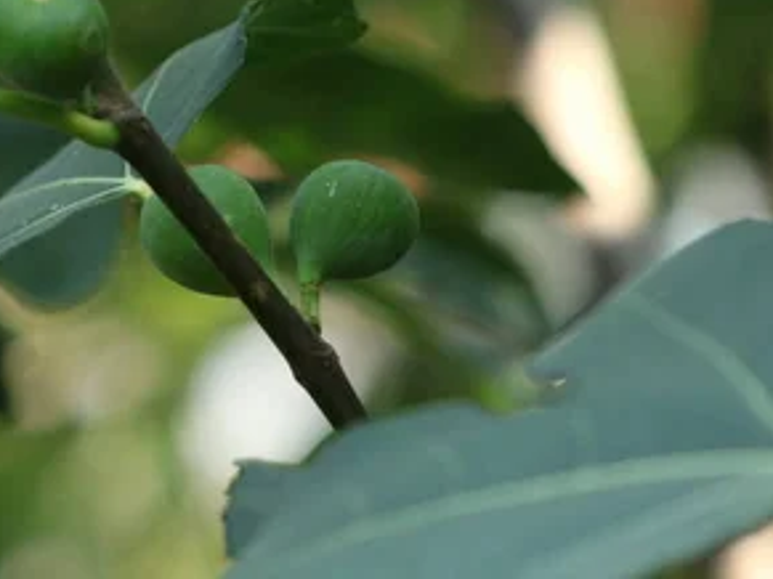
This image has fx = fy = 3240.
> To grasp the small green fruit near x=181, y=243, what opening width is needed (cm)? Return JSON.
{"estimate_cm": 2.5}
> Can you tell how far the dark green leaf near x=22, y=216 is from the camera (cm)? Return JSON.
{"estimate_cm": 64.3}
